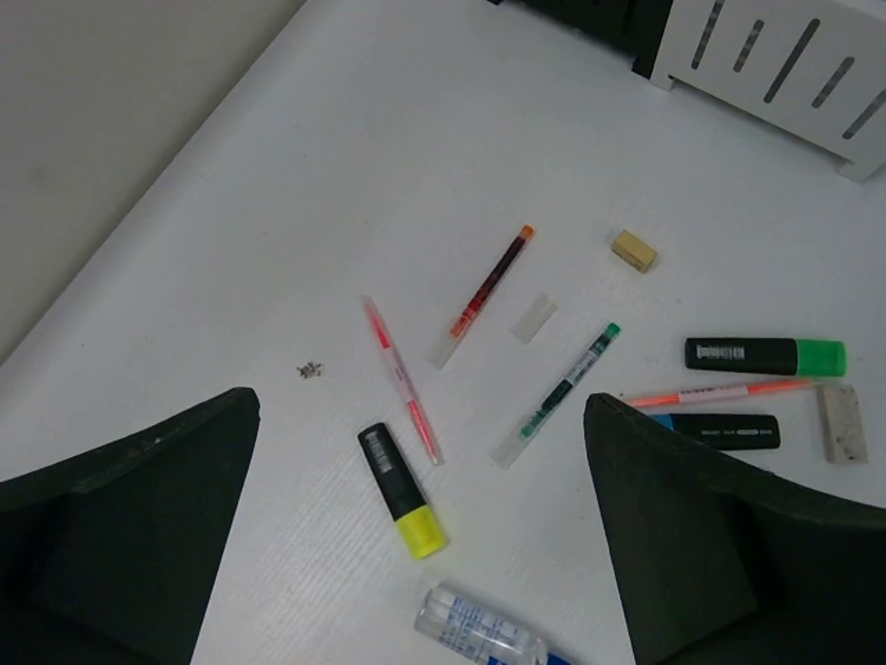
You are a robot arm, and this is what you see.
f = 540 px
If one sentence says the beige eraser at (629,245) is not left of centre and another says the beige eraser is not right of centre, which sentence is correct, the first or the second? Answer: The first
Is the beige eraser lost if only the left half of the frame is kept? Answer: Yes
